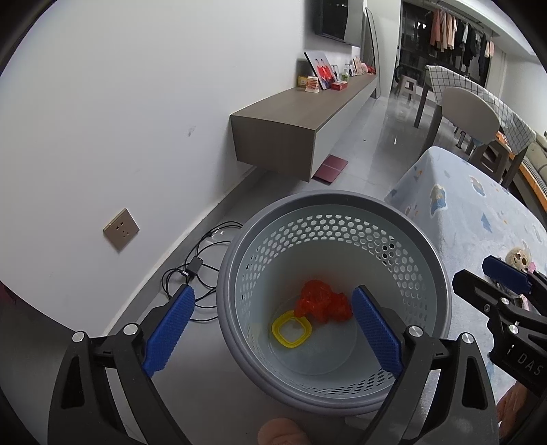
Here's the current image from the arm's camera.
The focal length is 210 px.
the spot at (438, 247)/the spot at (322, 174) farther from lens: The spot at (322, 174).
the spot at (382, 150)/the spot at (346, 294) farther from lens: The spot at (382, 150).
the spot at (356, 169)/the spot at (143, 71) farther from lens: The spot at (356, 169).
sensor-to-spot at (160, 205) distance: 22.0 in.
the spot at (356, 169)–the spot at (382, 150) distance: 16.3 in.
